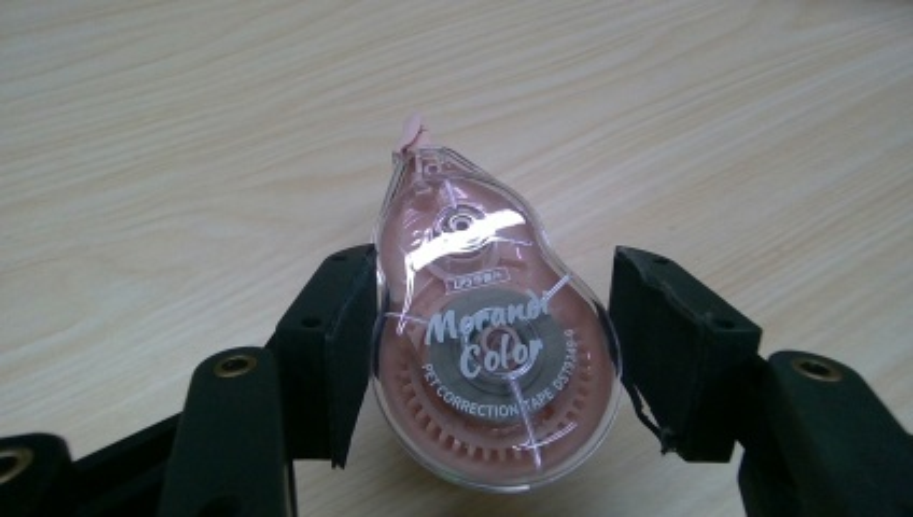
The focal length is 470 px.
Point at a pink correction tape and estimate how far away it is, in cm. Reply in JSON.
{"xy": [496, 360], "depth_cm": 7.8}
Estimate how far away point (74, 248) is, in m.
0.153
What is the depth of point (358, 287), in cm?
8.1
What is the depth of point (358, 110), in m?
0.194
